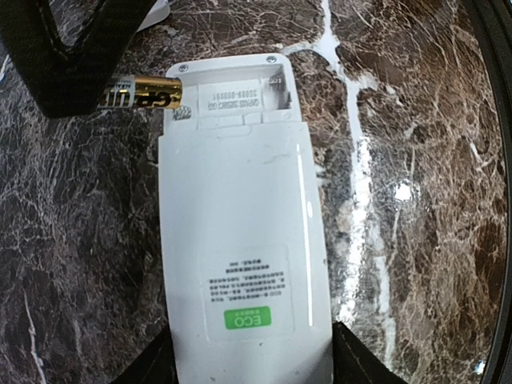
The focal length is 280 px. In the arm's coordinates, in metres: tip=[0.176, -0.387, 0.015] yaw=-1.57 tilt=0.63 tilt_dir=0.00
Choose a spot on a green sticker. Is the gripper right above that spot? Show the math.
Green sticker: pixel (244, 318)
Where the gripper would land: (255, 338)
Gap right in the picture ≈ -0.003 m
Gap up in the picture ≈ 0.011 m
Picture right, in the arm's axes = (cos(yaw), sin(yaw)) = (cos(-1.57), sin(-1.57)) = (0.001, -1.000)
Picture up, in the arm's axes = (-sin(yaw), cos(yaw)) = (1.000, 0.001)
Move = gap right · picture right + gap up · picture up = -0.003 · (0.001, -1.000) + 0.011 · (1.000, 0.001) = (0.011, 0.003) m
New position = tip + move = (0.176, -0.387) + (0.011, 0.003) = (0.187, -0.384) m
Length of the move = √(0.011² + 0.003²) = 0.011 m
Lined up (within 0.02 m)? 0.011 < 0.02, so yes
